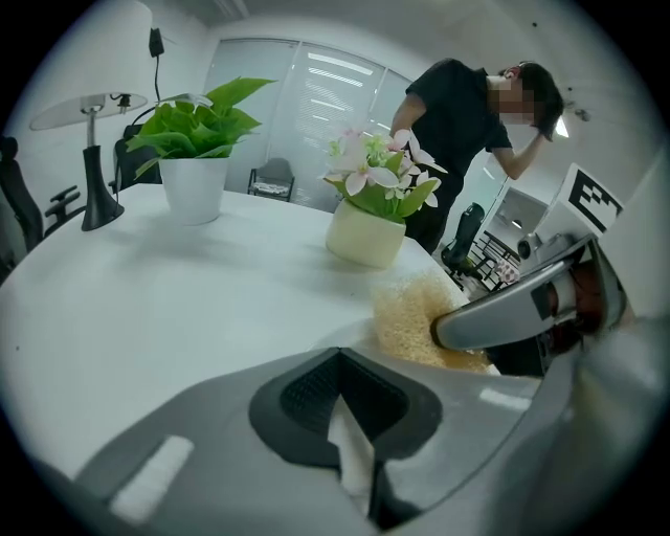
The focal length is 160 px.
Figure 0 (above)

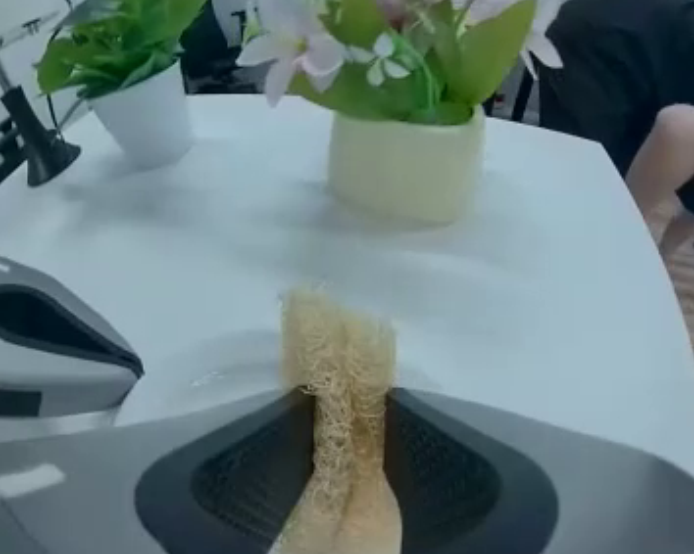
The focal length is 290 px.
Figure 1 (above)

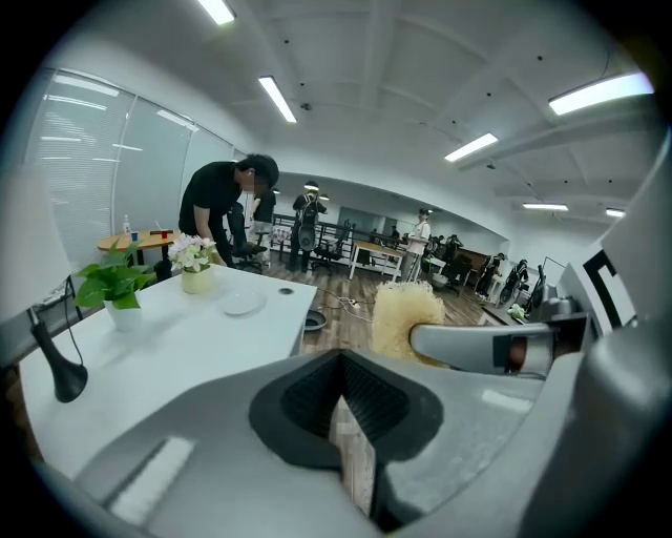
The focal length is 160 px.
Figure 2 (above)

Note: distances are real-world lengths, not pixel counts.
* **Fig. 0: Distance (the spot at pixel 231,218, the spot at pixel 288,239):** 11 cm
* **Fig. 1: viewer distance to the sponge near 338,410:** 10 cm
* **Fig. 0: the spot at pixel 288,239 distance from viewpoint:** 23 cm
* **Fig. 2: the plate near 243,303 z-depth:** 46 cm
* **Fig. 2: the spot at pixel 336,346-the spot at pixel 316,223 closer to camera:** the spot at pixel 336,346
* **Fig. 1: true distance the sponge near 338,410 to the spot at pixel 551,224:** 22 cm
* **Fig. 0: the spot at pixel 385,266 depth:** 25 cm
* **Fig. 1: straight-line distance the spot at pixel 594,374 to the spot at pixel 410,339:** 12 cm
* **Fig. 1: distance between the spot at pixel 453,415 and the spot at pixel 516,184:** 24 cm
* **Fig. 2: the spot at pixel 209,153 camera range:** 191 cm
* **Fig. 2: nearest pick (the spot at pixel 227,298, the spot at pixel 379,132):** the spot at pixel 227,298
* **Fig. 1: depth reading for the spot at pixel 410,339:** 17 cm
